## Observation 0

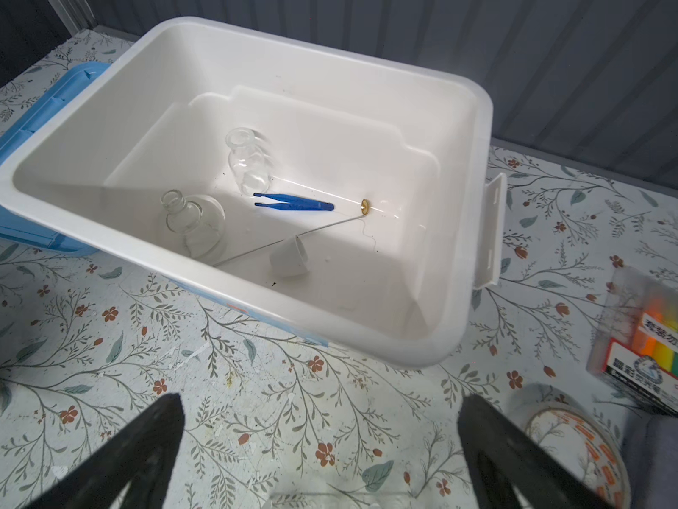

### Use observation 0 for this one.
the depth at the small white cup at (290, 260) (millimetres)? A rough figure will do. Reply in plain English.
The small white cup at (290, 260) appears at a camera distance of 320 millimeters.

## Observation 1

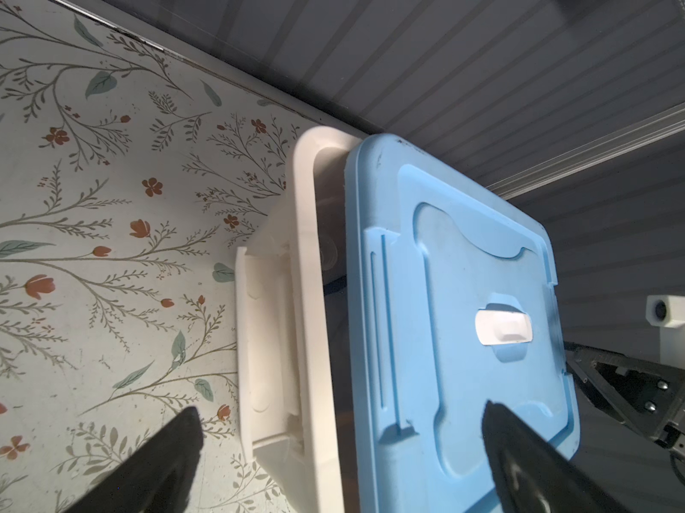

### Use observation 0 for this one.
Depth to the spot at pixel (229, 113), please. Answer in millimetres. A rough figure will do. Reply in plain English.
The z-distance from the camera to the spot at pixel (229, 113) is 342 millimeters.

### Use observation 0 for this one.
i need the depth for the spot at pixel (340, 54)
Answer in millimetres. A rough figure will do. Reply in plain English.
The camera's distance to the spot at pixel (340, 54) comes out to 258 millimeters.

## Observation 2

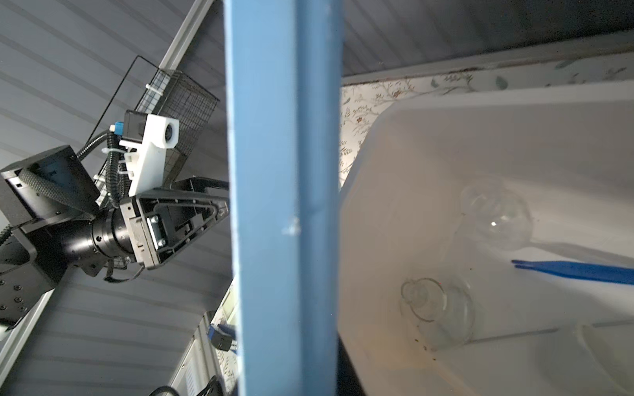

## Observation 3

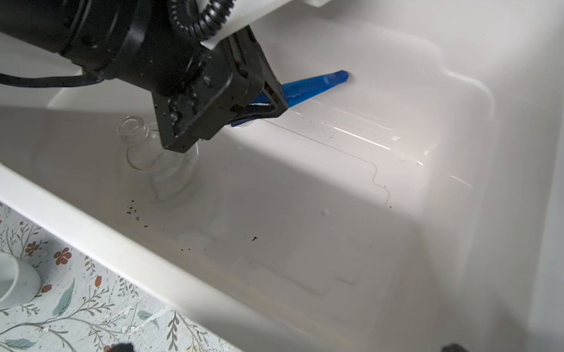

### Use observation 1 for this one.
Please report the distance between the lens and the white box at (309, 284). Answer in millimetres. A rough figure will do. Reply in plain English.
From the look of it, the white box at (309, 284) is 144 millimeters from the camera.

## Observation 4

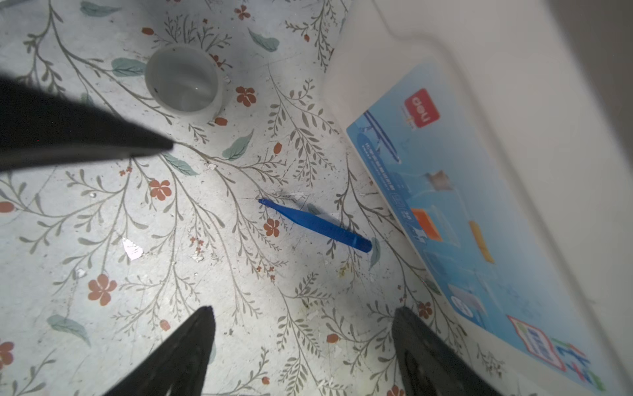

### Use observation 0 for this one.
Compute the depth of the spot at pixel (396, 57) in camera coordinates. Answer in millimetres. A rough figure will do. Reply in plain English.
The camera is separated from the spot at pixel (396, 57) by 449 millimeters.

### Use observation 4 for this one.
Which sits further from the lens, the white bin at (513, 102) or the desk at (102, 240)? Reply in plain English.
Between the desk at (102, 240) and the white bin at (513, 102), the more distant from the lens is the desk.

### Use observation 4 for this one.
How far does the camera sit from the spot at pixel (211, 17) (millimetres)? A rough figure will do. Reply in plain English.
Measured from the camera, the spot at pixel (211, 17) is 183 millimeters away.

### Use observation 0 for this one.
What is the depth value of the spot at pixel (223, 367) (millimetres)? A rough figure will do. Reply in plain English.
Along the camera's viewing axis, the spot at pixel (223, 367) is 300 millimeters out.

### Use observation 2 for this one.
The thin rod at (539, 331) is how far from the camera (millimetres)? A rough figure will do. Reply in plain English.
The camera sees the thin rod at (539, 331) at a depth of 269 millimeters.

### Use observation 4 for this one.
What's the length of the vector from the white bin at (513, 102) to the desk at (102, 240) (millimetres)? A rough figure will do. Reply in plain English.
Measured point to point, the white bin at (513, 102) and the desk at (102, 240) are 233 millimeters apart.

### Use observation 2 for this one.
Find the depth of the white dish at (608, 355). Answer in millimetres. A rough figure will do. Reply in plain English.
The depth of the white dish at (608, 355) is 237 millimeters.

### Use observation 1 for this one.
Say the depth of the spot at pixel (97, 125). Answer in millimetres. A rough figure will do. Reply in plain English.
The camera depth at the spot at pixel (97, 125) is 249 millimeters.

